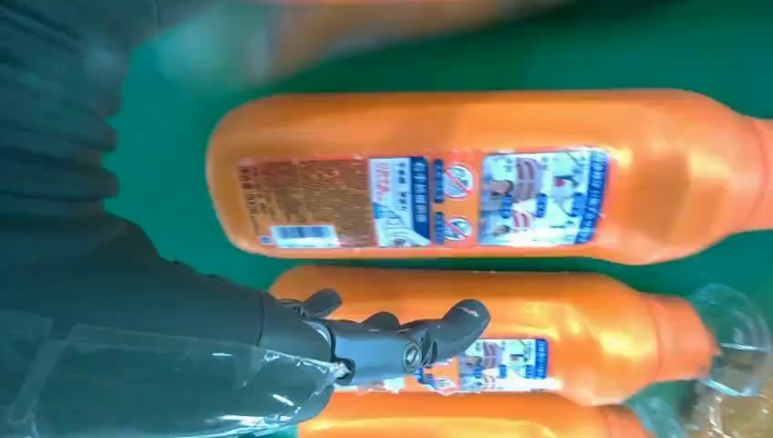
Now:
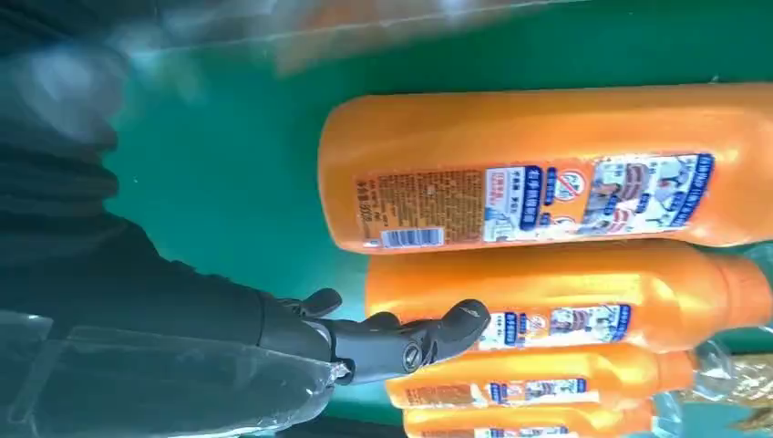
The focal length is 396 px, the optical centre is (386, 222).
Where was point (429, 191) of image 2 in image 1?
moved
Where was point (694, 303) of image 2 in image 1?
[705, 153]
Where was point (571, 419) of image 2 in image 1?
out of view
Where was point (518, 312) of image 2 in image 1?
[430, 158]
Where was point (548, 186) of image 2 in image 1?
moved
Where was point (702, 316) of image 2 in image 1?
[720, 176]
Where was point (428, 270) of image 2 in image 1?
[308, 104]
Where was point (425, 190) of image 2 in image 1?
moved
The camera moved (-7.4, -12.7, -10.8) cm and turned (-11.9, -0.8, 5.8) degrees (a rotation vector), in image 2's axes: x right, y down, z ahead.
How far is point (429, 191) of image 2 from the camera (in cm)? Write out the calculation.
Same point in image 1: it moved, so can't triangulate
Estimated depth ≈ 19.7 cm
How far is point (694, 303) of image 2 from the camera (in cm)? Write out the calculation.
Same point in image 1: (705, 153)
Lens distortion: small
With the camera's turn undone = (705, 153) rotated by (11.9, 0.8, -5.8) degrees = (724, 26)
Shift in y = 26 - 303 = -277 px
Pixels from centre = 26 - 222 = -196 px
Depth = (focal length · move down - pixels from centre · move ahead) / shift = (396 · (-12.7) - (-196) · (-10.8)) / (-277) = (-5029.2 - 2116.8) / (-277) = -7146 / (-277) = 25.8 cm
